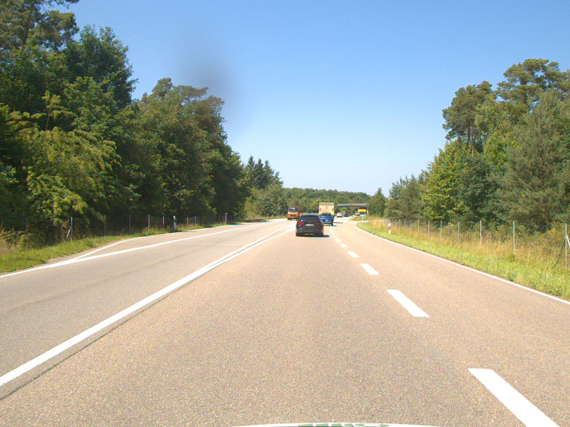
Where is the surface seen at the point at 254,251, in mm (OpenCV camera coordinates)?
(-1171, 1398, 22466)

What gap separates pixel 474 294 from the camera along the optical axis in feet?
36.9

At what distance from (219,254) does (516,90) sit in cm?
5680

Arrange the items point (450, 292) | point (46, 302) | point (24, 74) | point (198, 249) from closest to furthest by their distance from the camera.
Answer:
point (46, 302) → point (450, 292) → point (198, 249) → point (24, 74)

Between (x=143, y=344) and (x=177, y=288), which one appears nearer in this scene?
(x=143, y=344)

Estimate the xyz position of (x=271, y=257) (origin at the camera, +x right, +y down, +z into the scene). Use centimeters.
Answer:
(-46, 142, 1955)

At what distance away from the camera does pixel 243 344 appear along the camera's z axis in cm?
678

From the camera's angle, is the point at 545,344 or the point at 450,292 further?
the point at 450,292

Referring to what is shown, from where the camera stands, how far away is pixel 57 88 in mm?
38540

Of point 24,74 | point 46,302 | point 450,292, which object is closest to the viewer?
point 46,302

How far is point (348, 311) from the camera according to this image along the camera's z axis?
8.96 m

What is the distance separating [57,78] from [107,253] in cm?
2361

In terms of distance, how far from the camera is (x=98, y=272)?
14.0 meters

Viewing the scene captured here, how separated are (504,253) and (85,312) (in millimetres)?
16601

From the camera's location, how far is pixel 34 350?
249 inches

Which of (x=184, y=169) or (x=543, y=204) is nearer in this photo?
(x=543, y=204)

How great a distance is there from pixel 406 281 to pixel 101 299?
22.0ft

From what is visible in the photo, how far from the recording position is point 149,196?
54.1 m

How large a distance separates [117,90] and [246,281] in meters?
39.6

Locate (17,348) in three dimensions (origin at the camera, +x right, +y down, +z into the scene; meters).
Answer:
(-2.88, 1.39, 6.37)

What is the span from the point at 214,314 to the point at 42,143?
85.8 ft

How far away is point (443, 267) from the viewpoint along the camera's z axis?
16.9 metres

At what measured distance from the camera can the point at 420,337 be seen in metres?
7.07
